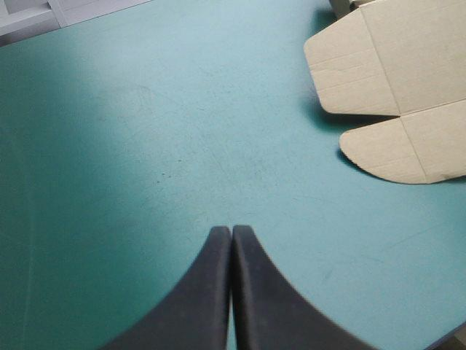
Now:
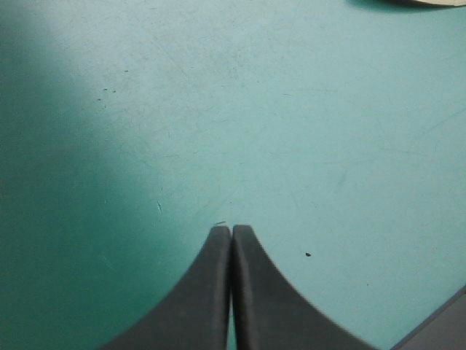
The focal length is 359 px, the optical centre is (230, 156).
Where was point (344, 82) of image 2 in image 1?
[339, 196]
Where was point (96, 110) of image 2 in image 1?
[155, 190]
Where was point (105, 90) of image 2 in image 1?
[163, 174]
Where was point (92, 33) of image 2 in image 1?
[155, 124]
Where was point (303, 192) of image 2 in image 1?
[300, 280]
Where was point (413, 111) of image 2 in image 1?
[384, 228]
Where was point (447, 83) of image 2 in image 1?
[412, 209]
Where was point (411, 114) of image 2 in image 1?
[383, 230]
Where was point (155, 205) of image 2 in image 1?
hidden
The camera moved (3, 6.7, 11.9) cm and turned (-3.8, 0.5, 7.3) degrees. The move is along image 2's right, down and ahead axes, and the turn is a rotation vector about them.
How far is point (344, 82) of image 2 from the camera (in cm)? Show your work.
Match in image 1: (339, 196)
Lens distortion: small
Without the rotation = (339, 196) rotated by (3.8, -0.5, -7.3) degrees = (338, 158)
Parallax in y = 158 - 82 = 76 px
Pixels from centre = 158 - 156 = 2 px
Depth = (focal length * move down - pixels from centre * move ahead) / parallax = (359 * 6.7 - 2 * 11.9) / 76 = (2405.3 - 23.8) / 76 = 2381.5 / 76 = 31.3 cm
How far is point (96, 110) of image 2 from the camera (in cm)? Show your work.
Match in image 1: (155, 190)
Lens distortion: small
Without the rotation = (155, 190) rotated by (3.8, -0.5, -7.3) degrees = (156, 176)
Parallax in y = 176 - 110 = 66 px
Pixels from centre = 176 - 156 = 20 px
Depth = (focal length * move down - pixels from centre * move ahead) / parallax = (359 * 6.7 - 20 * 11.9) / 66 = (2405.3 - 238) / 66 = 2167.3 / 66 = 32.8 cm
